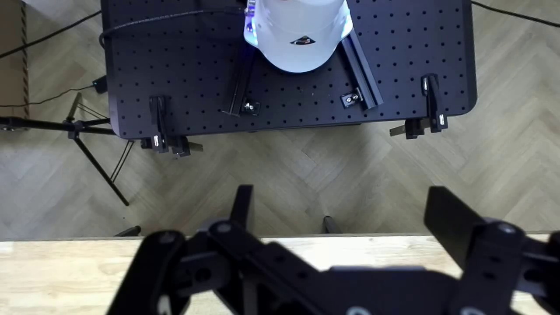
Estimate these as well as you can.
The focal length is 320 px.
Question: Taking depth into account, what's the distance between point x=331, y=241 and point x=375, y=67? (Unit: centimeters) Roughly is fine. Just the number.
Answer: 38

Question: Find the black perforated plate. Give the pixel, then the depth in centimeters.
Answer: x=297, y=103, 67 cm

Question: What's the z-distance of point x=510, y=63 from the camera? (Unit: centimeters) Roughly is fine. Just the number.
Answer: 140

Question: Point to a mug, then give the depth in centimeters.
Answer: no mug in this image

